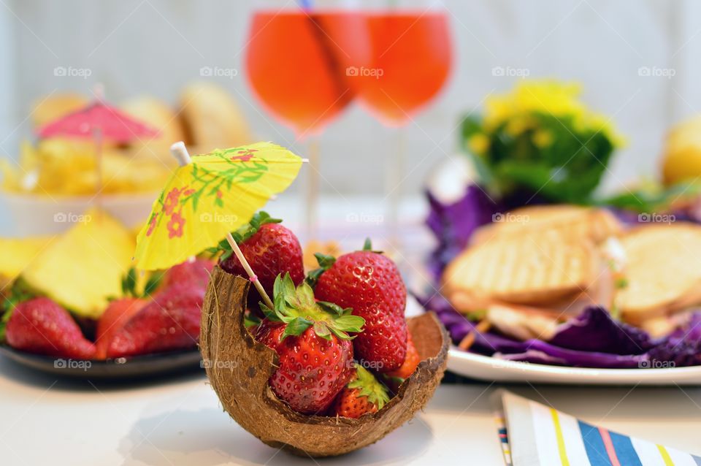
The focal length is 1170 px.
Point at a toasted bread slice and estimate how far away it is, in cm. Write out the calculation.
Pixel: (523, 269)
Edge pixels: (443, 275), (596, 262)
Apparent span = √((596 - 443)² + (275 - 262)²) = 154 px
Actual span ≈ 11.1 cm
Depth = focal length · actual span / apparent span = 1170 · 11.1 / 154 = 84.3 cm
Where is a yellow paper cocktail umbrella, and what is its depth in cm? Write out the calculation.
Pixel: (212, 202)
Edge pixels: (134, 258), (285, 148)
Apparent span = √((285 - 134)² + (258 - 148)²) = 187 px
Actual span ≈ 8.5 cm
Depth = focal length · actual span / apparent span = 1170 · 8.5 / 187 = 53.2 cm
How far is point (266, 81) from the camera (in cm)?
94.5
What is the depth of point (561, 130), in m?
1.10
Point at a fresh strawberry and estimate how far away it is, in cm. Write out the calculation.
Pixel: (307, 346)
Edge pixels: (288, 274), (319, 413)
Apparent span = √((319 - 288)² + (413 - 274)²) = 142 px
Actual span ≈ 6.9 cm
Depth = focal length · actual span / apparent span = 1170 · 6.9 / 142 = 56.9 cm
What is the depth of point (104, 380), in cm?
70.5
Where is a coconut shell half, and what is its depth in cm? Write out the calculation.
Pixel: (259, 363)
Edge pixels: (202, 354), (421, 407)
Apparent span = √((421 - 202)² + (407 - 354)²) = 225 px
Actual span ≈ 11.0 cm
Depth = focal length · actual span / apparent span = 1170 · 11.0 / 225 = 57.2 cm
